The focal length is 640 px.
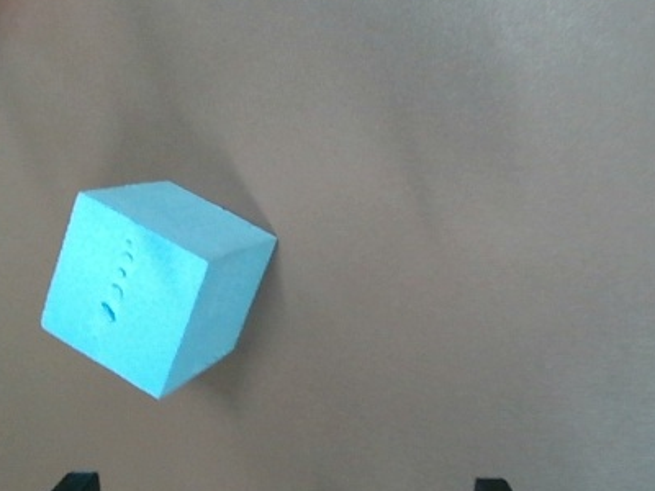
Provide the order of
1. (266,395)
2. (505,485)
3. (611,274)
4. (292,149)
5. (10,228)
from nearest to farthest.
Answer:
(505,485) → (611,274) → (292,149) → (266,395) → (10,228)

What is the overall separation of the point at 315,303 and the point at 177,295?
0.071 metres

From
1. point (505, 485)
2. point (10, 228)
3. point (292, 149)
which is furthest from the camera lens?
point (10, 228)

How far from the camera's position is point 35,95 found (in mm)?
303

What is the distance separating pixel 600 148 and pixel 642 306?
6.2 centimetres

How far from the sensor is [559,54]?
23.3cm

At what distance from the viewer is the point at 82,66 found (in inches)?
11.54

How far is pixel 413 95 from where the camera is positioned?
0.251m

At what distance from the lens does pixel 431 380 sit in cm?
26.8

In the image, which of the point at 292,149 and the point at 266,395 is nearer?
the point at 292,149

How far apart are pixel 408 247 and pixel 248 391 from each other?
0.339ft

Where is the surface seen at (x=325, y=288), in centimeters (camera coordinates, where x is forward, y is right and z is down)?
(27.5, -0.1, 1.9)

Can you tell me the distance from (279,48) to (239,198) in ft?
0.215

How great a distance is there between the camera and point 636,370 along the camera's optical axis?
24.3cm

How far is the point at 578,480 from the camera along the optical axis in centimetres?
25.6

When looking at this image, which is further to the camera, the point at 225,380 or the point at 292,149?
the point at 225,380

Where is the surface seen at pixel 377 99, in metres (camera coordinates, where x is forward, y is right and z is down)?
(0.255, 0.020, -0.058)

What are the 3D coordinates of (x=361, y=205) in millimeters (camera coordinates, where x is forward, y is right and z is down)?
(264, 14, -16)

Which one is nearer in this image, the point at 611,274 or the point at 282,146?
the point at 611,274

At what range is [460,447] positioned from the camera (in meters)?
0.269

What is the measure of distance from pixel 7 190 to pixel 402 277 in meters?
0.203

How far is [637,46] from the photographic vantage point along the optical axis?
0.225 m

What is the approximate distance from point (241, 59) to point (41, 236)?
137 millimetres
